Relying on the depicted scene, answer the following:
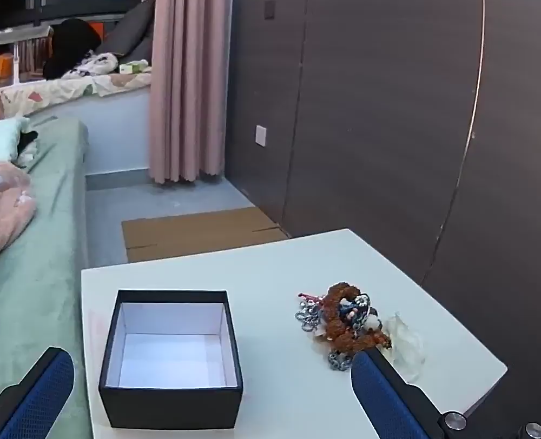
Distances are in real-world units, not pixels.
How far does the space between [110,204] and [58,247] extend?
3.994 feet

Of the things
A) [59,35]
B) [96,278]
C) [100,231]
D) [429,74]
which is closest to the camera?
[96,278]

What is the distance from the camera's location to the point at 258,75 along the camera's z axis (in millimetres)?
1505

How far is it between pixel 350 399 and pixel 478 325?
599mm

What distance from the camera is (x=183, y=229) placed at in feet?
4.62

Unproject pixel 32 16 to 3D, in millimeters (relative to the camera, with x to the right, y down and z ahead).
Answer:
(-1664, -1621, 1687)

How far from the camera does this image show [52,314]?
31.0 centimetres

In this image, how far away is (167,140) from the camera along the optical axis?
1.64 m

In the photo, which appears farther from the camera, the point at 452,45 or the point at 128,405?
the point at 452,45

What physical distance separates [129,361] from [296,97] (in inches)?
47.49

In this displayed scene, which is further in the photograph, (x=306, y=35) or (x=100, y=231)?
(x=100, y=231)

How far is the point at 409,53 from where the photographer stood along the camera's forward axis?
2.542ft

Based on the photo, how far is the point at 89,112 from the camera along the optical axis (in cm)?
150.4

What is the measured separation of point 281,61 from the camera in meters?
1.32

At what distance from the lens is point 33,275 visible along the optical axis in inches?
14.23

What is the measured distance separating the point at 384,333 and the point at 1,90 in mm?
1892

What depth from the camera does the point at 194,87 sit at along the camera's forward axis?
1.58 metres

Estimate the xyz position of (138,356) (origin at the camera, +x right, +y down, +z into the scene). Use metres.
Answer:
(-0.123, 0.131, 0.281)

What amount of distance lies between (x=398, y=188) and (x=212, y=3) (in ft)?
4.35

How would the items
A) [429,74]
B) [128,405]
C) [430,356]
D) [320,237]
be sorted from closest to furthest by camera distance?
[128,405] < [430,356] < [320,237] < [429,74]

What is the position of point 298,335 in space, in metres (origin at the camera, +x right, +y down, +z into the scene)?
(0.033, 0.125, 0.348)

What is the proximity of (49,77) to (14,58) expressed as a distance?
0.833ft

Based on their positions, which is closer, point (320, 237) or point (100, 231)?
point (320, 237)
